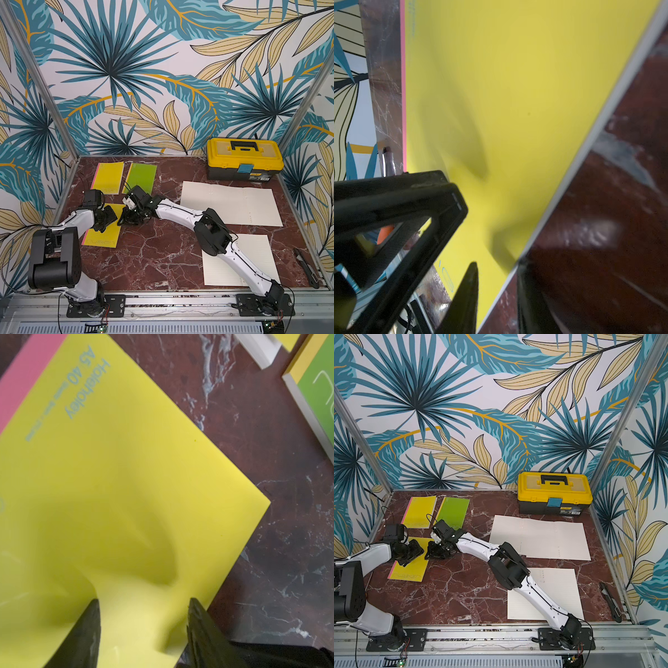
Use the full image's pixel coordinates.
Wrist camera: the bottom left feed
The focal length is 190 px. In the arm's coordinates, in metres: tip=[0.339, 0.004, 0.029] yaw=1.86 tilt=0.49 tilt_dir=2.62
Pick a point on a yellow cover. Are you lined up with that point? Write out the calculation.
Yellow cover: pixel (109, 464)
Spot straight below the gripper: (138, 595)
Offset right in the picture ≈ -0.014 m
Offset up in the picture ≈ 0.066 m
Picture right, in the arm's axes = (cos(yaw), sin(yaw)) = (cos(1.86), sin(1.86)) = (-0.285, 0.958)
Picture up, in the arm's axes = (-sin(yaw), cos(yaw)) = (-0.958, -0.285)
Move = offset right × picture right + offset up × picture up = -0.014 × (-0.285, 0.958) + 0.066 × (-0.958, -0.285) = (-0.059, -0.032) m
Goal = tip + move = (0.339, 0.004) + (-0.059, -0.032) = (0.280, -0.028) m
Length of the move = √((-0.059)² + (-0.032)²) = 0.067 m
Lined up (within 0.02 m)? 0.067 ≥ 0.02, so no
